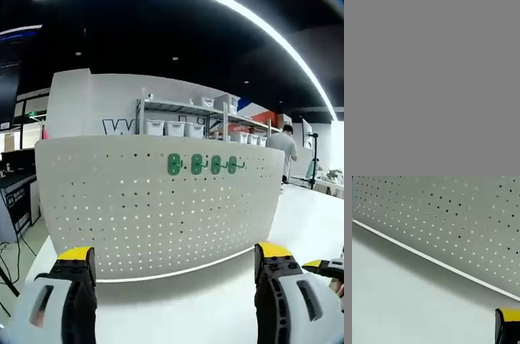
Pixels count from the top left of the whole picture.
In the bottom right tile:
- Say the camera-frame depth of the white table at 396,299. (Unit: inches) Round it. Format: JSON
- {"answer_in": 11}
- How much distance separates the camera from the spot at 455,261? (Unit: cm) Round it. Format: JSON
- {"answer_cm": 39}
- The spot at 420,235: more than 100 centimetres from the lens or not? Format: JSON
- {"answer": false}
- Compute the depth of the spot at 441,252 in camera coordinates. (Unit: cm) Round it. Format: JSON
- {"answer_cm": 39}
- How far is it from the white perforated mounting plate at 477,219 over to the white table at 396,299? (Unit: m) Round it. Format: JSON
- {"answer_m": 0.25}
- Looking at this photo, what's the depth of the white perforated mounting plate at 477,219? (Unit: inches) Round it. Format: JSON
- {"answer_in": 13}
